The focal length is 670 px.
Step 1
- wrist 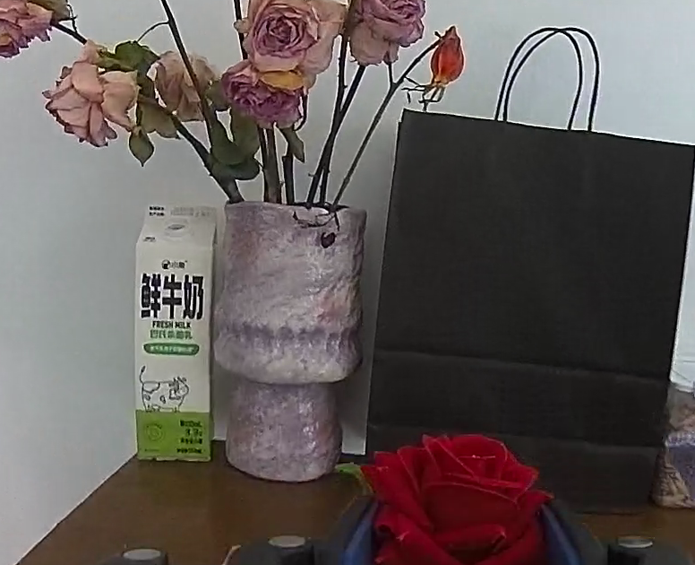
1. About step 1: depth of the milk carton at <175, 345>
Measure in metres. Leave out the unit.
0.588
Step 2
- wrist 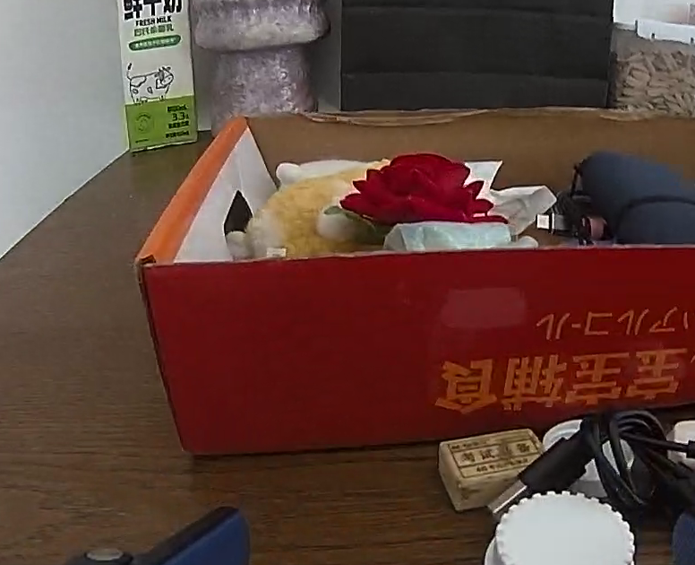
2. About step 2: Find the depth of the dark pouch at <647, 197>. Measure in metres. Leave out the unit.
0.300
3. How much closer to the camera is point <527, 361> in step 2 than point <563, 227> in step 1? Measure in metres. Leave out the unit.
0.321
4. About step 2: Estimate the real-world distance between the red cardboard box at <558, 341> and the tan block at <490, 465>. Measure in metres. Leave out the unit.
0.044
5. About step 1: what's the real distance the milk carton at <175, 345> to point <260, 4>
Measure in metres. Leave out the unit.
0.303
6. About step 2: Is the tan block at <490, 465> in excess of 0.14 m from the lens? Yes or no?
yes
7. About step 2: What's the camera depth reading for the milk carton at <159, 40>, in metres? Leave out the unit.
0.610
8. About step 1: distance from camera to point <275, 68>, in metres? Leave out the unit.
0.441
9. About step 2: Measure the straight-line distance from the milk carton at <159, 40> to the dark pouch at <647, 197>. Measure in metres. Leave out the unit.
0.494
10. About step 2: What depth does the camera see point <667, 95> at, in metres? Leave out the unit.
0.592
